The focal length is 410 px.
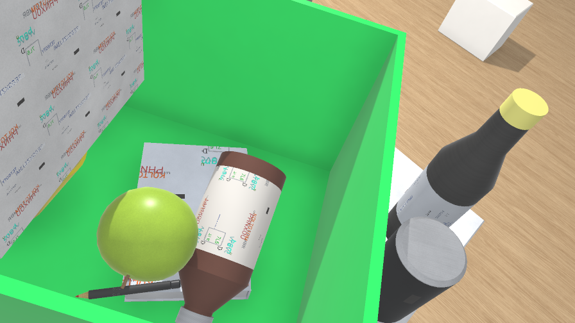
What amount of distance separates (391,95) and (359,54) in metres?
0.092

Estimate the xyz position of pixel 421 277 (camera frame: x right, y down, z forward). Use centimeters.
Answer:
(11.2, 9.6, 33.8)

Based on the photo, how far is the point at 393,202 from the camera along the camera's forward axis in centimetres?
52.8

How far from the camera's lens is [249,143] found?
0.527 metres

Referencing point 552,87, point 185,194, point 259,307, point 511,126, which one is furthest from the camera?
point 552,87

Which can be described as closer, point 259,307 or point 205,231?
point 205,231

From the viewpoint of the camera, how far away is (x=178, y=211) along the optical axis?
1.002 feet

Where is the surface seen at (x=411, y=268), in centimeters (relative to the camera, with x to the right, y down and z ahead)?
(10.4, 8.9, 34.0)

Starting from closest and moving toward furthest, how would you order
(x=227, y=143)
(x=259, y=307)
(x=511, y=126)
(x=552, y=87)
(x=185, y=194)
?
(x=511, y=126), (x=259, y=307), (x=185, y=194), (x=227, y=143), (x=552, y=87)

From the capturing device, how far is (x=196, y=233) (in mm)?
322

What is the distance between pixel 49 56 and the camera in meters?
0.254

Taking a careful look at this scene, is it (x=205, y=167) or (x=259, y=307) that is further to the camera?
(x=205, y=167)

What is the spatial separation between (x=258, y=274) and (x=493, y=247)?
1181mm

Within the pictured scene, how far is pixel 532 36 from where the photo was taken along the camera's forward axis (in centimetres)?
223.2

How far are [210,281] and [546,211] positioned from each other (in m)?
1.546

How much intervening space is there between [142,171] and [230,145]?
0.399ft

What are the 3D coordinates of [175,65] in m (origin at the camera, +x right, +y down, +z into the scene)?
(-0.125, -0.107, 0.453)

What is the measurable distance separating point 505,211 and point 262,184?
1370mm

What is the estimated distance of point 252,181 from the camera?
0.358m

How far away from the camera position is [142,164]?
0.451 metres

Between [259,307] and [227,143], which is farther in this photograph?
[227,143]

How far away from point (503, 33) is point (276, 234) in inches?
72.35

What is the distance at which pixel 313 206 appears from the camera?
1.627 ft
